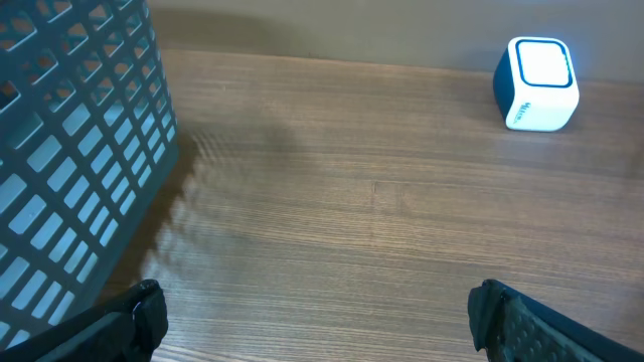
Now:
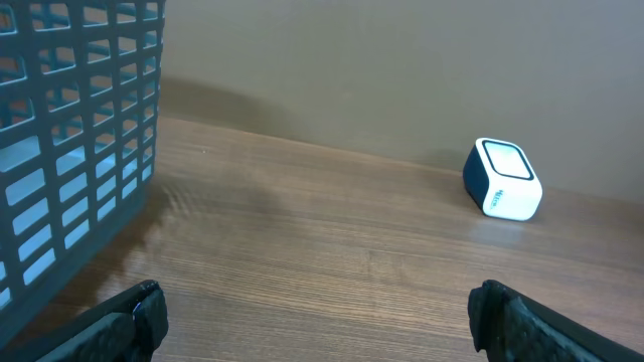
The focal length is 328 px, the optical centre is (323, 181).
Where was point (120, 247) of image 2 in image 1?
[165, 198]
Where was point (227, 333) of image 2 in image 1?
[251, 265]
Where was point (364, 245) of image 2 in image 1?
[371, 177]
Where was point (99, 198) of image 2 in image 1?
[134, 172]
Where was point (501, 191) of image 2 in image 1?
[528, 104]
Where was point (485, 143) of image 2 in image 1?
[520, 44]
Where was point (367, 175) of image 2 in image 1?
[385, 93]
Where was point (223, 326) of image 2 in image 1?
[248, 259]
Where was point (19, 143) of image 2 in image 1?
[57, 167]
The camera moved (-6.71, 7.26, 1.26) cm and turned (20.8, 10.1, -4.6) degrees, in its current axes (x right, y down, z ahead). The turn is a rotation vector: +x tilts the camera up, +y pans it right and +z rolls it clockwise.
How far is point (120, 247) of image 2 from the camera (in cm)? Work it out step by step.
Match in image 1: (165, 198)
Lens distortion: small
Corrected for the turn = (165, 198) rotated by (-20.8, -10.1, 4.6) degrees = (60, 317)
Shift in y = 317 - 247 = 70 px
Pixels from centre = 317 - 181 = 136 px
Depth = (focal length * move down - pixels from centre * move ahead) / shift = (328 * 7.26 - 136 * 1.26) / 70 = (2381.28 - 171.36) / 70 = 2209.92 / 70 = 31.6 cm
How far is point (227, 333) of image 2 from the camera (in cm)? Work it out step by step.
Match in image 1: (251, 265)
Lens distortion: small
Corrected for the turn = (251, 265) rotated by (-20.8, -10.1, 4.6) degrees = (152, 413)
Shift in y = 413 - 333 = 80 px
Pixels from centre = 413 - 181 = 232 px
Depth = (focal length * move down - pixels from centre * move ahead) / shift = (328 * 7.26 - 232 * 1.26) / 80 = (2381.28 - 292.32) / 80 = 2088.96 / 80 = 26.1 cm
